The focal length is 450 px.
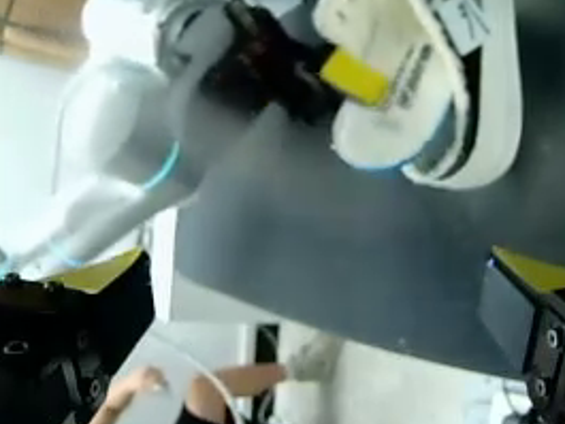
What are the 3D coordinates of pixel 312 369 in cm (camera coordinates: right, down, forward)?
(9.6, 57.9, 157.5)

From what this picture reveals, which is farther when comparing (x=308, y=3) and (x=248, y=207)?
(x=248, y=207)

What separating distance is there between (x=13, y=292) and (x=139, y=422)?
186.7 centimetres

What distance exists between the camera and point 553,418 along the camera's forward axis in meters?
0.071

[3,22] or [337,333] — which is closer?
[337,333]

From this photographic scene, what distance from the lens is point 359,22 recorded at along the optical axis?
280 millimetres

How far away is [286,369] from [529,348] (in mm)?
1590

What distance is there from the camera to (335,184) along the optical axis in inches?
16.61

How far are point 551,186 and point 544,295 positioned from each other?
0.618ft

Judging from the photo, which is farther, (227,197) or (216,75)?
(227,197)

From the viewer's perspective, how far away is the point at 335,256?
1.348 feet

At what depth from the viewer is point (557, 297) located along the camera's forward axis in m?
0.074

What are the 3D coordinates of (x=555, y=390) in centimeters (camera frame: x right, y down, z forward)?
(5.0, 3.8, 7.1)

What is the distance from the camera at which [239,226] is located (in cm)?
59.6

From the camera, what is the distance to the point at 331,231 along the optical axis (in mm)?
421

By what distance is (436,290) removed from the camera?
1.003 ft

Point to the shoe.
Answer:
[418, 30]

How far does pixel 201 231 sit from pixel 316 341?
99.5cm
